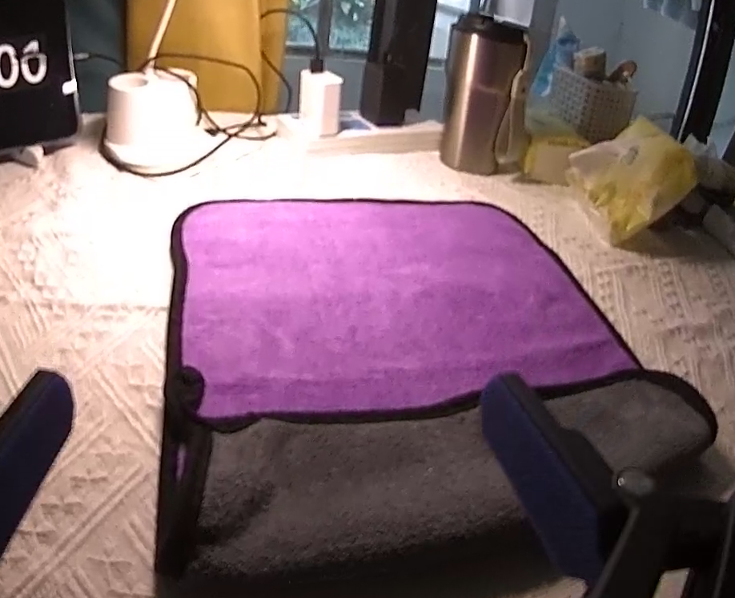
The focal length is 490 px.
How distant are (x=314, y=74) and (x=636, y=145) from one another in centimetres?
33.1

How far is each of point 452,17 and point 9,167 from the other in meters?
2.365

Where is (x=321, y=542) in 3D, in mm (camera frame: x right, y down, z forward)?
(-14, 92, 170)

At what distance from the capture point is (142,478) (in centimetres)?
19.2

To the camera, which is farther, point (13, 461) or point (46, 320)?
point (46, 320)

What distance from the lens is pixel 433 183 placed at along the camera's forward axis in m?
0.487

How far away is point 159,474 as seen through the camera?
0.641 feet

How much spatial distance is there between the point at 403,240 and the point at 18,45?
417 mm

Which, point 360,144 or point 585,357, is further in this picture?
point 360,144

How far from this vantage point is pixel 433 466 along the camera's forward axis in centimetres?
21.4

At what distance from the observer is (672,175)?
39.9 cm

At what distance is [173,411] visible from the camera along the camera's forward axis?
214 mm

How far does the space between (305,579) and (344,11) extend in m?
2.536

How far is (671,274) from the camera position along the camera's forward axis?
417 mm

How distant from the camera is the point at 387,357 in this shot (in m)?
0.278

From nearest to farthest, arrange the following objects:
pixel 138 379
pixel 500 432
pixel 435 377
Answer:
pixel 500 432, pixel 138 379, pixel 435 377

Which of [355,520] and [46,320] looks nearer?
[355,520]

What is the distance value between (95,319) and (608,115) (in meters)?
0.626

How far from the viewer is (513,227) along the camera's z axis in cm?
43.1

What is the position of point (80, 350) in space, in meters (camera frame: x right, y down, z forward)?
(-0.154, 0.032, 0.235)

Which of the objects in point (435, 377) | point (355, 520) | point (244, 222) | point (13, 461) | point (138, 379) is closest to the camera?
point (13, 461)

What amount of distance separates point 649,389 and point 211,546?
263mm

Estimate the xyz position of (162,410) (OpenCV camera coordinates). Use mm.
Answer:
(-98, 57, 223)
